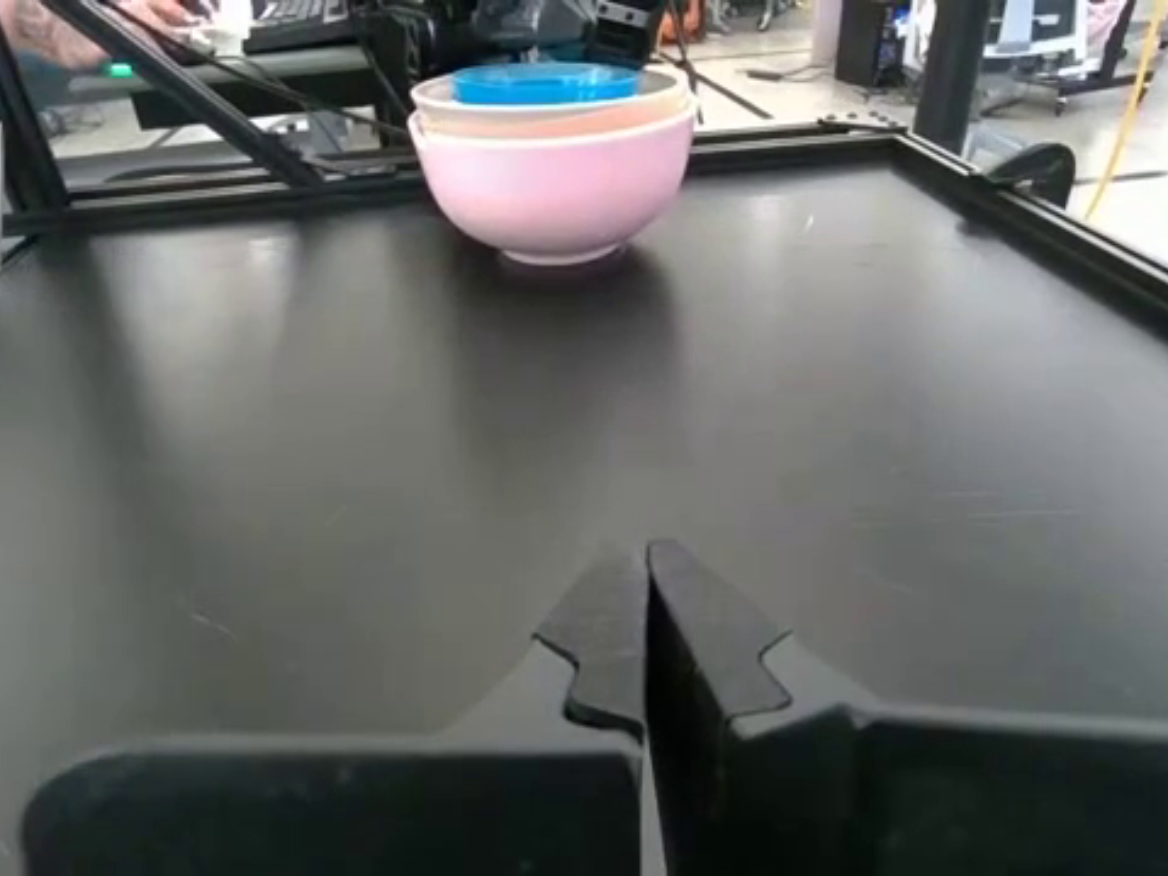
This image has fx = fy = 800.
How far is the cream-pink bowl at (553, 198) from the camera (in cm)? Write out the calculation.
Real size ≈ 15.1 cm
Edges: (434, 192), (680, 181)
Size in the image = sqrt((680 - 434)^2 + (192 - 181)^2) = 246 px
Distance from the camera = focal length * real size / size in the image = 800 * 15.1 / 246 = 49.1 cm
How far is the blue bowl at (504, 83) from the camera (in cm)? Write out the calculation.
Real size ≈ 11.7 cm
Edges: (453, 83), (636, 83)
Size in the image = 636 - 453 = 183 px
Distance from the camera = focal length * real size / size in the image = 800 * 11.7 / 183 = 51.1 cm
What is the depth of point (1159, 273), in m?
0.426
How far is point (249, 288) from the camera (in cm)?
50.8
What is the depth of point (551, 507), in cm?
30.5
